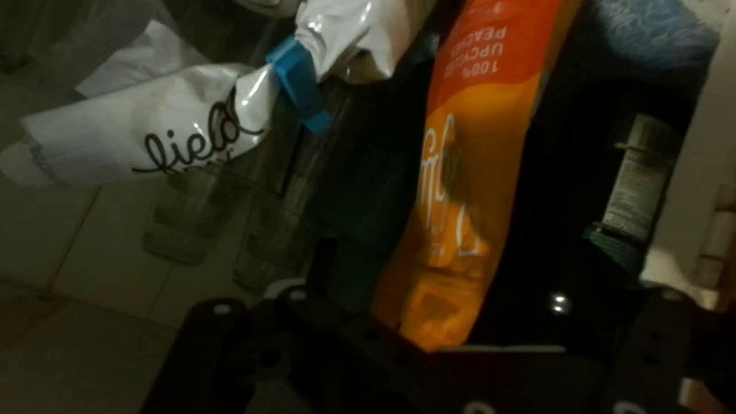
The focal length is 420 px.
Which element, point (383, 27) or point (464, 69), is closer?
point (383, 27)

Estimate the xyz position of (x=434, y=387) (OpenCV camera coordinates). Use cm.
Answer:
(1.1, 3.1, 7.3)

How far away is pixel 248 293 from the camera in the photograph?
389 mm

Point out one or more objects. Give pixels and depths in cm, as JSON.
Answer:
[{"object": "small bottle", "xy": [635, 190], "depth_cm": 22.6}, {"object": "packet", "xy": [482, 127], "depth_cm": 17.6}, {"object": "blue clip", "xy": [298, 83], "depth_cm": 18.5}]

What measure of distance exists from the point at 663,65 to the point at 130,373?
1.223 ft

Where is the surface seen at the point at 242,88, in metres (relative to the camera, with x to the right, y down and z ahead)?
(-0.054, -0.051, 0.179)

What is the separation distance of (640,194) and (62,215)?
43.5 cm

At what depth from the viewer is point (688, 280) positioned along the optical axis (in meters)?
0.153

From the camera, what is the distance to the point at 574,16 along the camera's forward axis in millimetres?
191

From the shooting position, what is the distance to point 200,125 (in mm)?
176

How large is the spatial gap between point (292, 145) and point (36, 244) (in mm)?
249

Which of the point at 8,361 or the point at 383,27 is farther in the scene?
the point at 8,361

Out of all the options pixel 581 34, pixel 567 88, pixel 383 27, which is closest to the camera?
pixel 383 27

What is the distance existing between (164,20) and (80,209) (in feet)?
0.855

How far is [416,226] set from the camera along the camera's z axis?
22.6 cm

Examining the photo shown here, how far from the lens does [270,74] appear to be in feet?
0.576

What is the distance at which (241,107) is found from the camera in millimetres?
181

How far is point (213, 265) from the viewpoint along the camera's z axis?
40.3 centimetres
